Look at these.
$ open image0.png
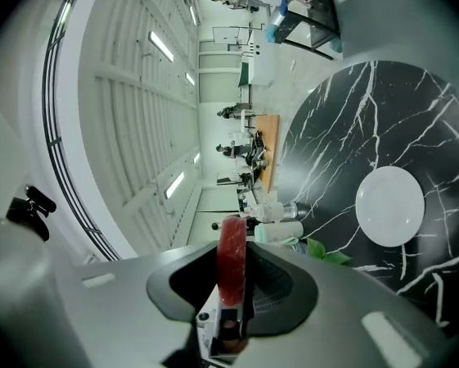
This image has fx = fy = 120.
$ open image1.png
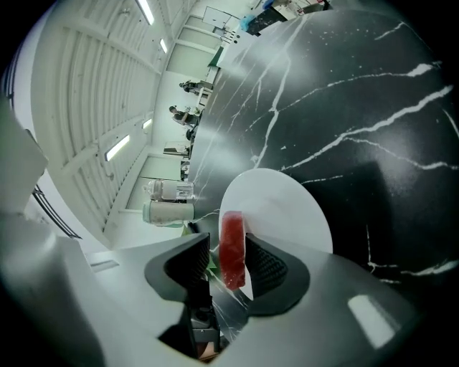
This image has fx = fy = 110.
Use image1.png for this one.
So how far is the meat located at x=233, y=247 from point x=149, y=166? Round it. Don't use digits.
Five hundred eighty-eight centimetres
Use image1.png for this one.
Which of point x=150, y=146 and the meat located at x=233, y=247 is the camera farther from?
Point x=150, y=146
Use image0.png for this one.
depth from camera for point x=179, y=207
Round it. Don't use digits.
Four hundred fourteen centimetres
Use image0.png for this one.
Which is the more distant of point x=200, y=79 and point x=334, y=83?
Point x=200, y=79
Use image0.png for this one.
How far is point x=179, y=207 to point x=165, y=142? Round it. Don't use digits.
Two hundred sixteen centimetres
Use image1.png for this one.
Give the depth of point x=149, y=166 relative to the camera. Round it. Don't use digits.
Four hundred fifty-six centimetres
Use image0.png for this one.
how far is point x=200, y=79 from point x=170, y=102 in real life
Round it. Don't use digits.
Two hundred eighty-six centimetres
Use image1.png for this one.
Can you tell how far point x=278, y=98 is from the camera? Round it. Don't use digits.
Ten centimetres
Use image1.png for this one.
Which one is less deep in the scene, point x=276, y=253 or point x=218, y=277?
Point x=276, y=253
